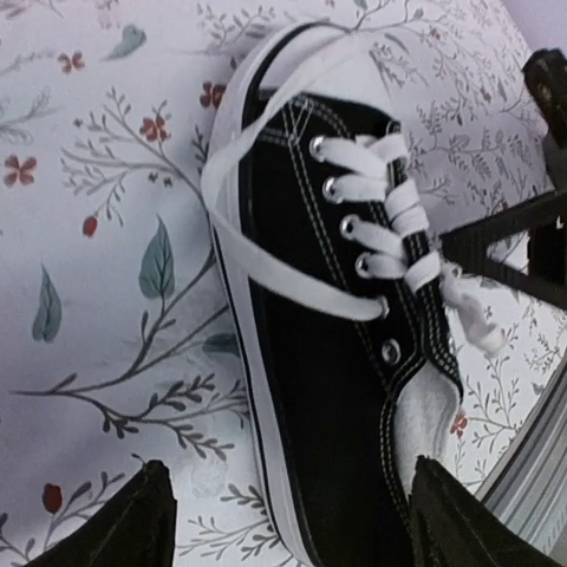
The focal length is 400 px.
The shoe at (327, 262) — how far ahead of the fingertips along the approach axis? Around 7 centimeters to go.
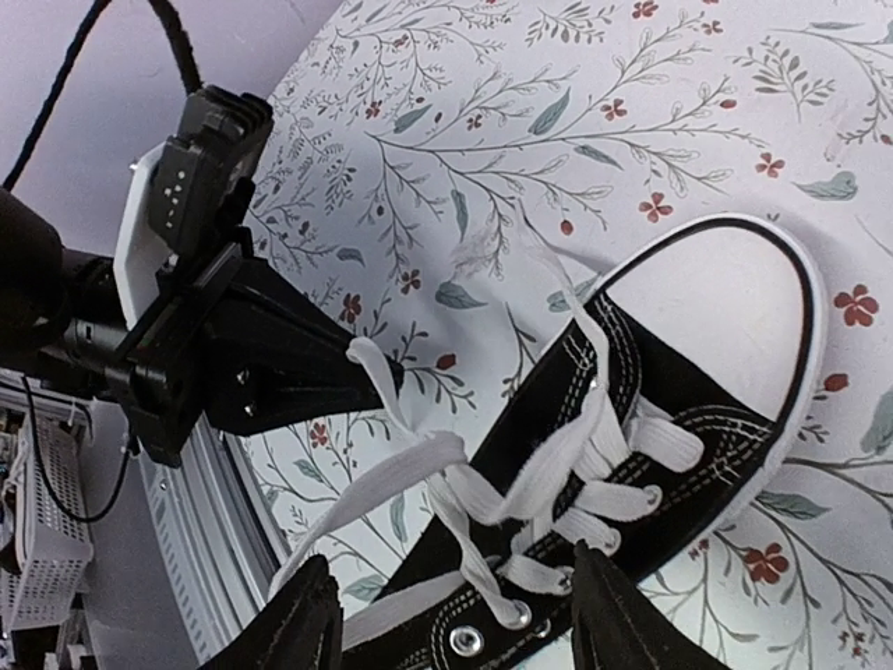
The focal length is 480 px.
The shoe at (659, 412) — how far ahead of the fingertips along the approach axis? Around 4 centimeters to go.
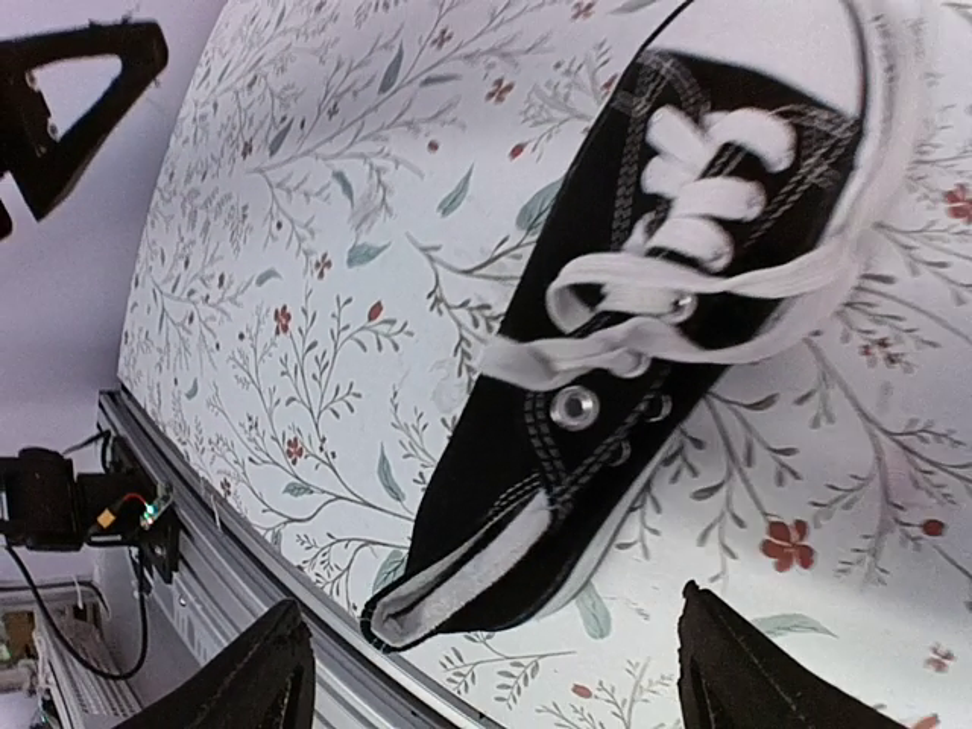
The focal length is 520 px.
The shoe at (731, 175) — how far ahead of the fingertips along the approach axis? Around 6 centimeters to go.
